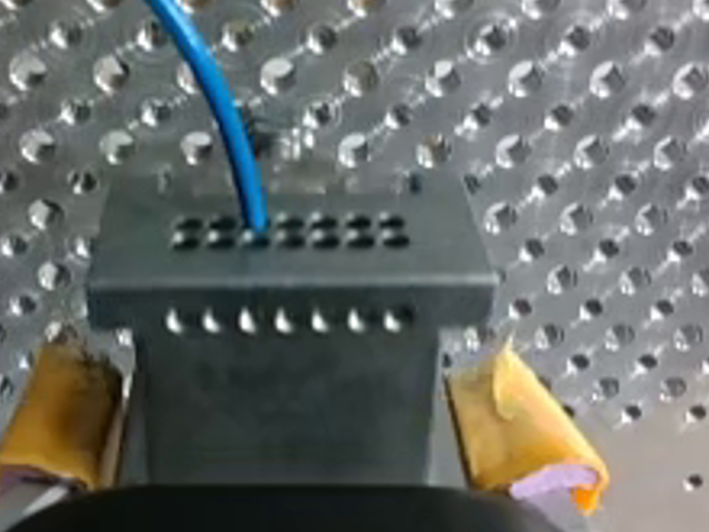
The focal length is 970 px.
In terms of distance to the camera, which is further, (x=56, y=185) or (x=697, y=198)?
(x=697, y=198)

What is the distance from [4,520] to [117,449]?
0.74 inches

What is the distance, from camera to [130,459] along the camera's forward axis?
11.3 centimetres

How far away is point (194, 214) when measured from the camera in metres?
0.106

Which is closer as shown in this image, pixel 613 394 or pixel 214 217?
pixel 214 217

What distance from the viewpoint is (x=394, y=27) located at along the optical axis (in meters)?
0.229

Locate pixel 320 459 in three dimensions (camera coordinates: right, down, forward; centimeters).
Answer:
(-0.4, 2.3, 11.4)

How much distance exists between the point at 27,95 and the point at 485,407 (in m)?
0.154

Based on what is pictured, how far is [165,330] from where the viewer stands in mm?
102

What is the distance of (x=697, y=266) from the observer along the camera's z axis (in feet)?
0.908

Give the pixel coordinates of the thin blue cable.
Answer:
[162,8]

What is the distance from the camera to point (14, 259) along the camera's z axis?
25.5 cm

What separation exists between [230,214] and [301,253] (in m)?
0.010

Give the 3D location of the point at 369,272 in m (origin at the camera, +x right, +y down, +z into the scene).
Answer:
(0.001, 0.001, 0.100)

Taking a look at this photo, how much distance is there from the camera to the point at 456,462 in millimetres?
122

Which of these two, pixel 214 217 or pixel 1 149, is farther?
pixel 1 149

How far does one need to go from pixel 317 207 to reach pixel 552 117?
0.502ft

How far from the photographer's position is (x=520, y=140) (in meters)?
0.251
